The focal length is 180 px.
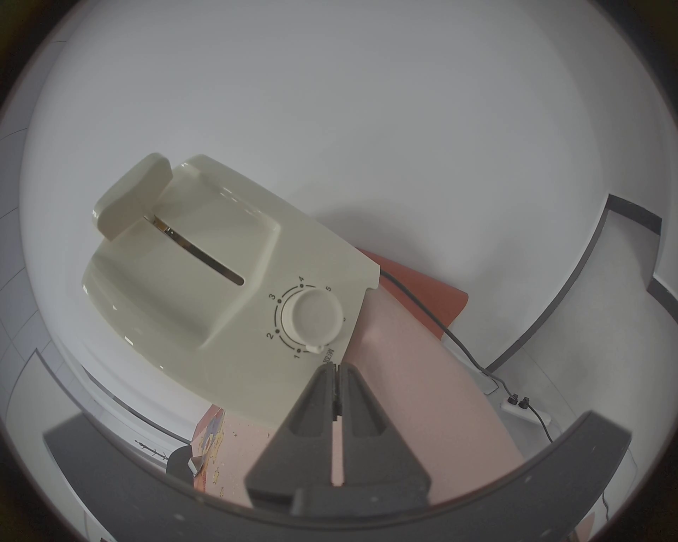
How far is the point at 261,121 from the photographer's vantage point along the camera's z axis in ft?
0.612

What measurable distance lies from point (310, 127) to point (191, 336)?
252mm

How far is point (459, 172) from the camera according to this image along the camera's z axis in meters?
0.226

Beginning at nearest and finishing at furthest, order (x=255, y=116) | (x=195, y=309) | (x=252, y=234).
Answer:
(x=195, y=309)
(x=252, y=234)
(x=255, y=116)

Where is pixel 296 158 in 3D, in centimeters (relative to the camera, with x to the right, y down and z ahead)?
(-5.5, -14.8, 21.5)

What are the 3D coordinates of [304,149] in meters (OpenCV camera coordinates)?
(-0.044, -0.159, 0.210)

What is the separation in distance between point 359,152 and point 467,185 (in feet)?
0.577

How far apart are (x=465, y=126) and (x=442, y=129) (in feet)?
0.142

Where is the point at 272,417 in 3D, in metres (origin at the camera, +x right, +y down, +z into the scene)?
(-0.034, 0.075, 0.076)

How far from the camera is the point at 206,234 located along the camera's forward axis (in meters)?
0.083

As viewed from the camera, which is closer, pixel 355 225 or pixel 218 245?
pixel 218 245

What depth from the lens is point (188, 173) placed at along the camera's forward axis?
8.4 cm

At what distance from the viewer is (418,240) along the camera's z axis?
27.5cm

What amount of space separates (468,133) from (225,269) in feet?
1.122

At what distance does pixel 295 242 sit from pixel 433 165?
240mm

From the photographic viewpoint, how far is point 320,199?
243 millimetres

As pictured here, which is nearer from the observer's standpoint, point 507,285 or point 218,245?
point 218,245

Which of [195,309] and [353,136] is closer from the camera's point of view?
[195,309]

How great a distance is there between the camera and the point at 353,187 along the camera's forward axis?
237mm

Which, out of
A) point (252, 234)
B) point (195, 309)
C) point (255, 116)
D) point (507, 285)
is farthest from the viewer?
point (507, 285)

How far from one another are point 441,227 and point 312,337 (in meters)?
0.272

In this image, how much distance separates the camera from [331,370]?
0.081m

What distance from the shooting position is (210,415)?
0.425 metres
